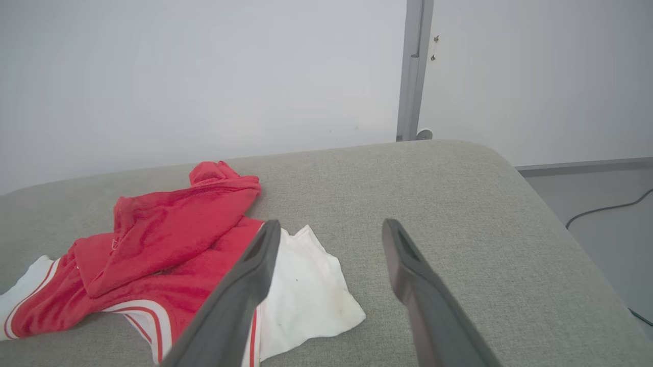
d(the garment at (169, 239), the surface at (272, 204)) = 13.7 centimeters.
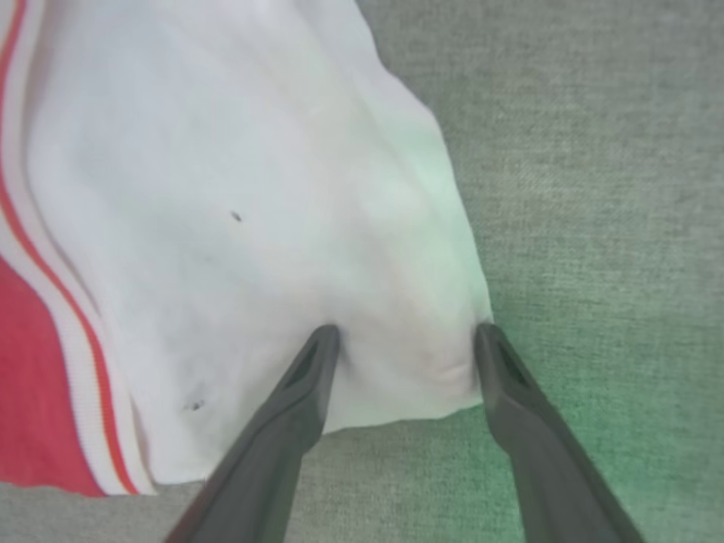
d(the surface at (640, 30), the surface at (467, 236)) = 6.2 centimeters.
